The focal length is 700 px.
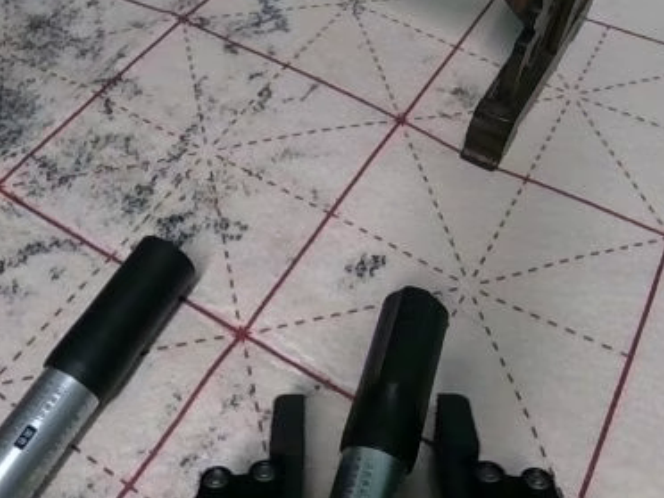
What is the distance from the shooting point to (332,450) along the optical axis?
18.8cm

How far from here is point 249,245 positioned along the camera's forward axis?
0.22m

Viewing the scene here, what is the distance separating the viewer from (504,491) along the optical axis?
148 millimetres

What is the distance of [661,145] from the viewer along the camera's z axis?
0.25m

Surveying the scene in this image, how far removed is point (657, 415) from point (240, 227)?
13.4cm

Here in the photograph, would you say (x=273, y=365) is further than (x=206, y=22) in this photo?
No

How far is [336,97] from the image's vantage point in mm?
259

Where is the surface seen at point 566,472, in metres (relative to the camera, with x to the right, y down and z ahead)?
(0.061, 0.057, 0.183)

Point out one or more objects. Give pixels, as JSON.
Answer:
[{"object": "water-based marker", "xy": [393, 368]}]

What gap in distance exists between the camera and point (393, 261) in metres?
0.22

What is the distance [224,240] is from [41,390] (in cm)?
7.0

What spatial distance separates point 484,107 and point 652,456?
116 mm

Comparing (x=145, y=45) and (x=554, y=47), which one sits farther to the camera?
(x=145, y=45)

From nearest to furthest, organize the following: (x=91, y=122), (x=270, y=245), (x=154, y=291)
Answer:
(x=154, y=291) < (x=270, y=245) < (x=91, y=122)

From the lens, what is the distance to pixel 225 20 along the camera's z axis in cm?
28.1

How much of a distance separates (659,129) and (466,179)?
3.11 inches

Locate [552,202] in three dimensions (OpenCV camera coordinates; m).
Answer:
(0.074, -0.016, 0.234)

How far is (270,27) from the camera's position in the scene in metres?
0.28
